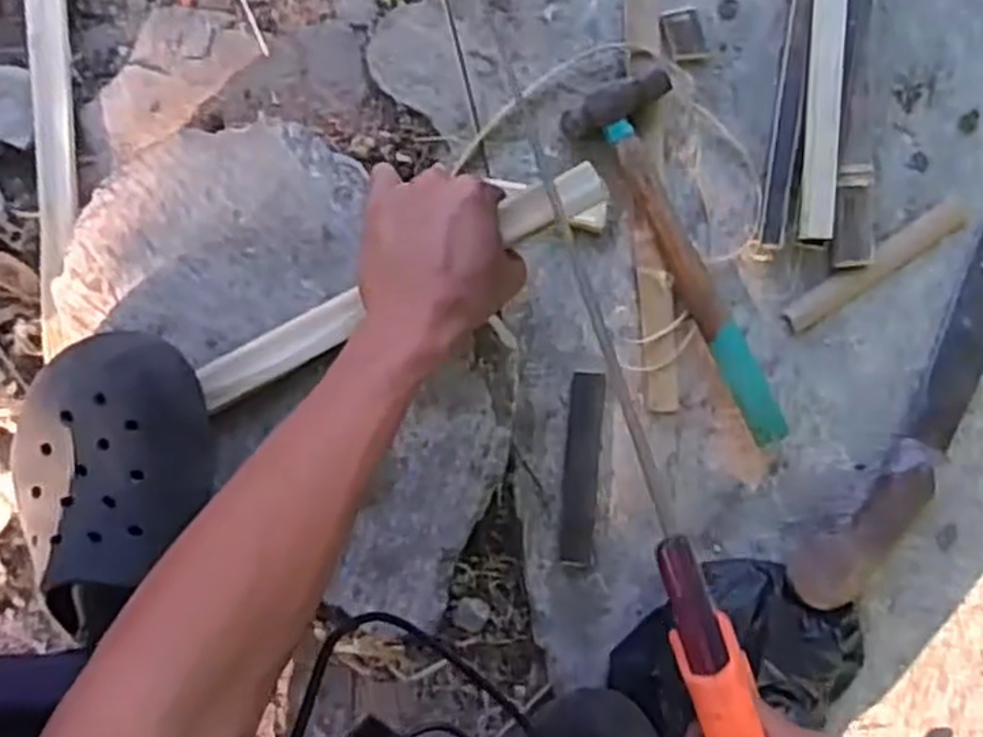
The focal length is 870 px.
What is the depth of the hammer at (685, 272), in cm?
63.3
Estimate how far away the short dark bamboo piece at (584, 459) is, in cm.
65.4
